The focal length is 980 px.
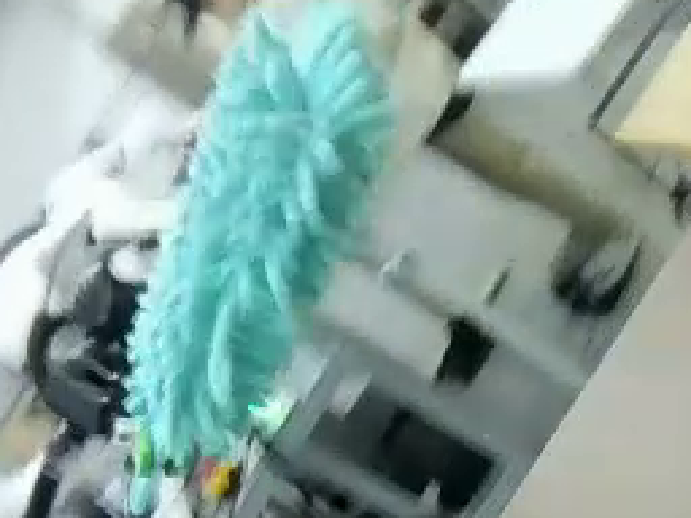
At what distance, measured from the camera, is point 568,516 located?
0.969m

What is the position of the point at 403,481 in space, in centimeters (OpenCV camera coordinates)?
(15.9, 63.4, 271.9)

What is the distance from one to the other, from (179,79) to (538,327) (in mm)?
3457

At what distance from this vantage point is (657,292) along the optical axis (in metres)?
1.057

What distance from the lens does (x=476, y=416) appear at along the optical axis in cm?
271.7

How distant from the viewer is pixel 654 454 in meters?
0.908

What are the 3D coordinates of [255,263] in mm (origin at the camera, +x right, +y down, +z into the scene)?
(-41, 1, 440)

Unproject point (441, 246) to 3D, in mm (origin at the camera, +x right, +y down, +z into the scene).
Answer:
(289, -38, 2944)

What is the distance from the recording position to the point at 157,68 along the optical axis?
5653 mm

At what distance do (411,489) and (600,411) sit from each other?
1.740m

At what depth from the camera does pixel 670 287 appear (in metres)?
1.045

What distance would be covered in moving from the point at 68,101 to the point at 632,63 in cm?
454.1

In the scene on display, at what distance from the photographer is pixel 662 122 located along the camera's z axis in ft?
1.843

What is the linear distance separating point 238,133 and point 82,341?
31.2cm

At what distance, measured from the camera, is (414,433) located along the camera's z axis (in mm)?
2794

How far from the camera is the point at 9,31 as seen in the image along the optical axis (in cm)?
545.9
